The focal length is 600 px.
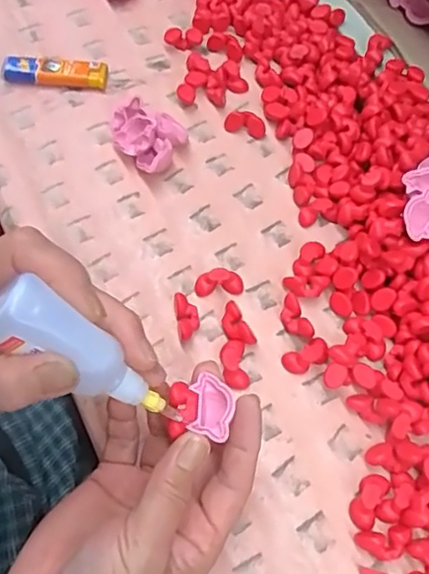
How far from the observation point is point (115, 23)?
1.679ft

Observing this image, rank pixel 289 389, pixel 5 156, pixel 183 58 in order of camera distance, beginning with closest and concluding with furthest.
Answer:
pixel 289 389, pixel 5 156, pixel 183 58

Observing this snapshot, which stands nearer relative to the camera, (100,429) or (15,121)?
(100,429)

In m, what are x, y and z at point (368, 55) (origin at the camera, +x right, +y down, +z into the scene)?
(0.125, -0.188, 0.485)

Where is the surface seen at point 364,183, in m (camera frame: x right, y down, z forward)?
(0.104, -0.072, 0.414)

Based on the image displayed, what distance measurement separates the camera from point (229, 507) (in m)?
0.304

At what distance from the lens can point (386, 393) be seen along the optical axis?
14.40 inches

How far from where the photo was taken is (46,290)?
248 mm

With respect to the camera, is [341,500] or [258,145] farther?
[258,145]

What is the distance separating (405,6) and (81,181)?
31.7cm

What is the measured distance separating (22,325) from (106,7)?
0.378m

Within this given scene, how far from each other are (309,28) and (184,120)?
0.139 m

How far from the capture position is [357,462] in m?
0.355

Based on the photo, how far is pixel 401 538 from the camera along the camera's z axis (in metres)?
0.325

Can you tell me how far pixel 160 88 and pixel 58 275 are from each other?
0.899 feet

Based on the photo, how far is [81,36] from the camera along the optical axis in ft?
1.654

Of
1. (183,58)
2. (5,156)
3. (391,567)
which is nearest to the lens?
(391,567)

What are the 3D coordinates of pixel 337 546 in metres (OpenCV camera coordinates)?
(0.069, 0.144, 0.334)

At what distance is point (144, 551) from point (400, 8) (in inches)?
18.70

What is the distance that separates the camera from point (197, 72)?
0.473 meters

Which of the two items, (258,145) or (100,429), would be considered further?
(258,145)

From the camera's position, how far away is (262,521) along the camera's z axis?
338mm

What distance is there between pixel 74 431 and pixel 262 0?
0.393m
